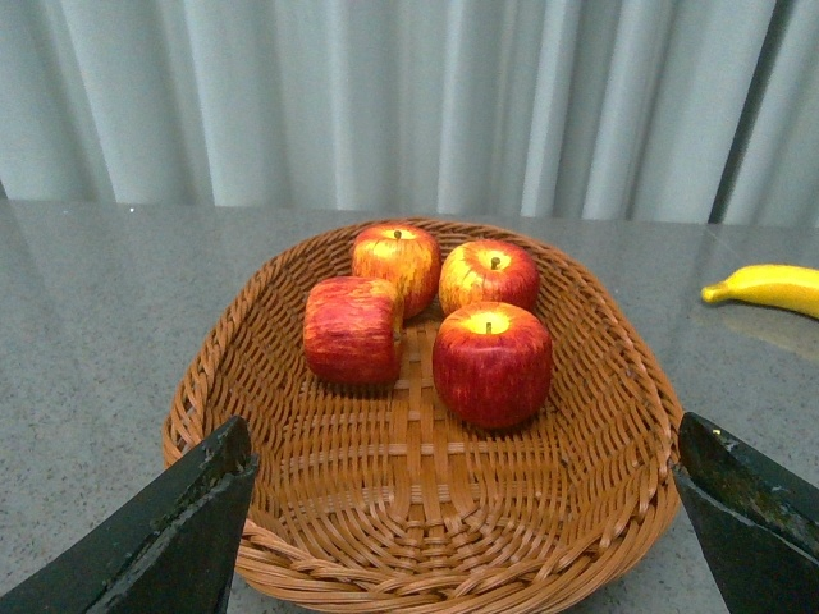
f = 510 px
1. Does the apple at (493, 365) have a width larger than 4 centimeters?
Yes.
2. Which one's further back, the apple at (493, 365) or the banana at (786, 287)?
The banana.
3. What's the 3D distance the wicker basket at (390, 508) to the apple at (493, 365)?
8.7 centimeters.
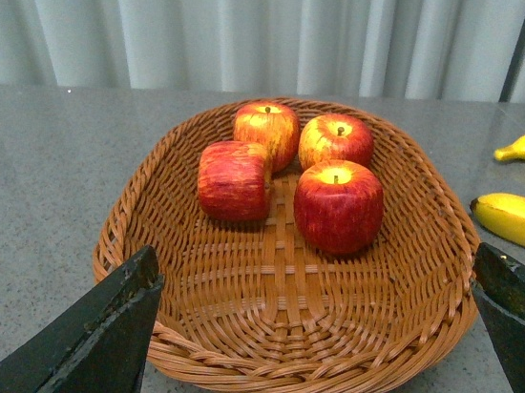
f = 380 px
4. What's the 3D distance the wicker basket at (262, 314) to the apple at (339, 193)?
9.6 centimeters.
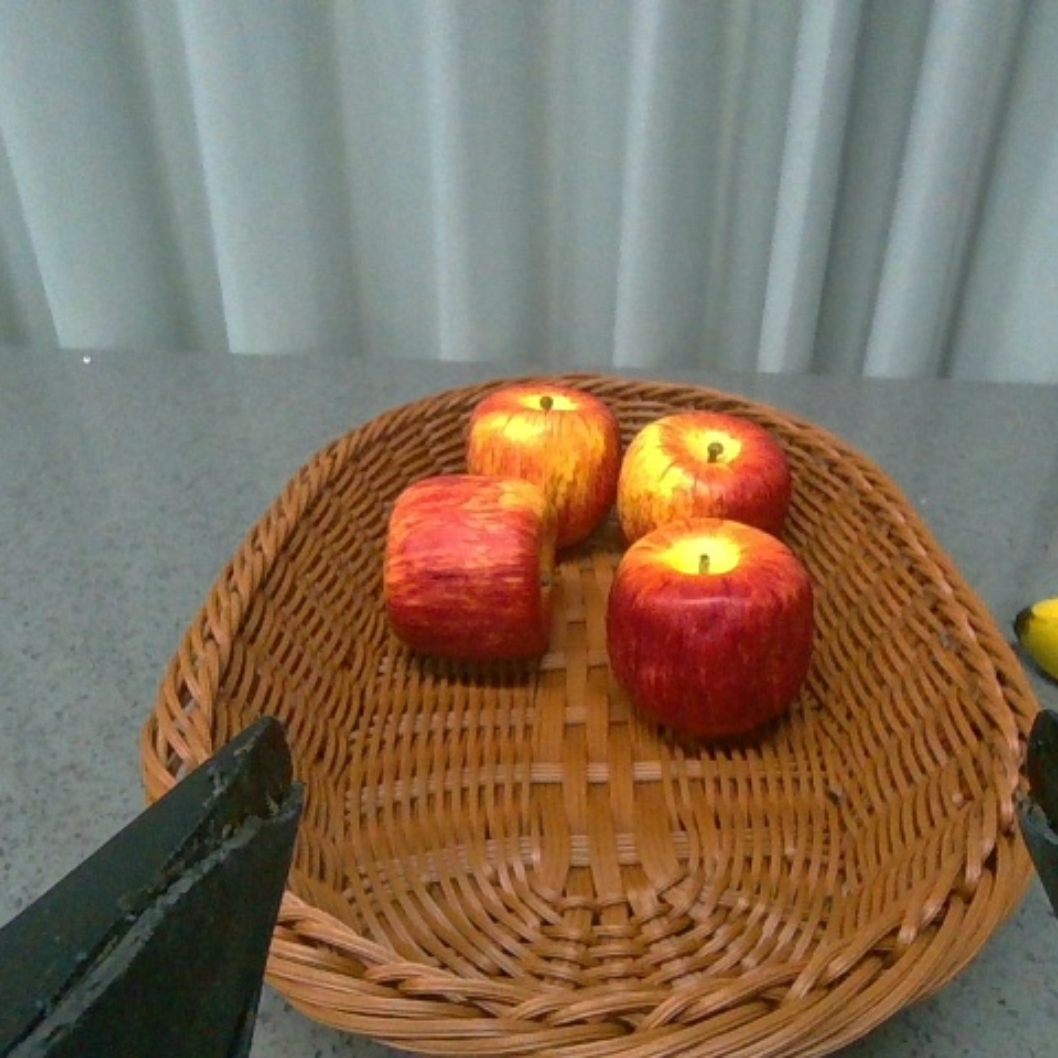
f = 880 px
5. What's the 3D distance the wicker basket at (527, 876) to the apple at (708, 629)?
8.8 centimeters.
